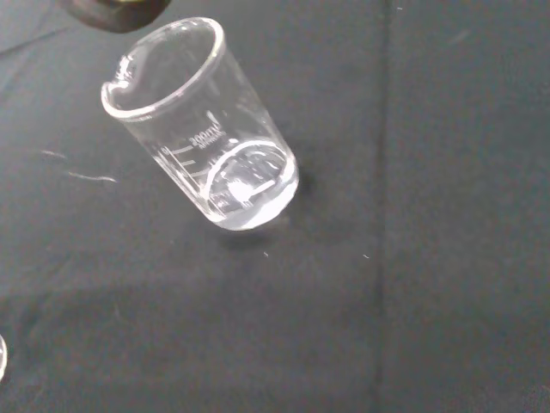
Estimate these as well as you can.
1. Need depth of the spot at (x=206, y=50) from the camera. Tell me briefly.
It's about 264 mm away.
2. Need depth of the spot at (x=422, y=40) from the camera. Tell me briefly.
It's about 334 mm away.
3. Need depth of the spot at (x=255, y=292) from the camera. Tell me briefly.
It's about 270 mm away.
4. Need depth of the spot at (x=3, y=227) from the camera. Tell me briefly.
It's about 413 mm away.
5. Need depth of the spot at (x=368, y=356) from the camera. Tell me briefly.
It's about 224 mm away.
